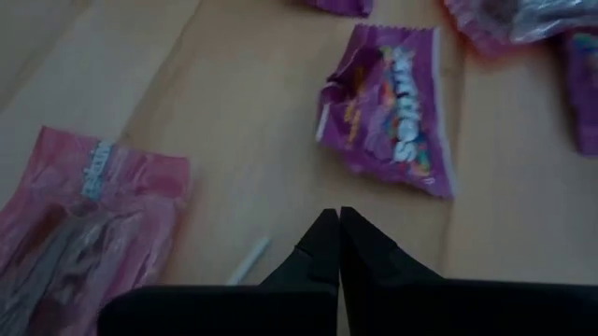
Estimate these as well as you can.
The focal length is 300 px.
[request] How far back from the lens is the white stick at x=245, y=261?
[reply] 11 cm
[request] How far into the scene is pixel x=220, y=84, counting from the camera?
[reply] 13 cm
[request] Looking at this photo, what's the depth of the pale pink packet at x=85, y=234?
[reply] 10 cm
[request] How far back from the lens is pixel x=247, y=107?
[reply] 13 cm
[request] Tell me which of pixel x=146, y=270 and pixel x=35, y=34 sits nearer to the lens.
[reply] Pixel x=146, y=270
